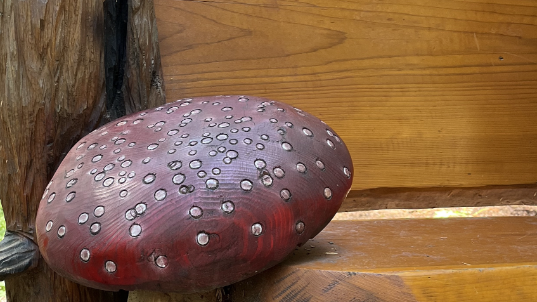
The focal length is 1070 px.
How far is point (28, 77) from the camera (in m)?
1.401
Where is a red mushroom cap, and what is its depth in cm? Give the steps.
Position in the image: (191, 195)
Endpoints: (38, 232), (350, 159)
Apparent size = √((350 − 38)² + (232 − 159)²) = 320 px
Real size ≈ 36.0 cm
Depth = focal length × real size / apparent size = 1070 × 36.0 / 320 = 120.4 cm
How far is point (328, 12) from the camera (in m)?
1.588
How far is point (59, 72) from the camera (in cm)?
140.7
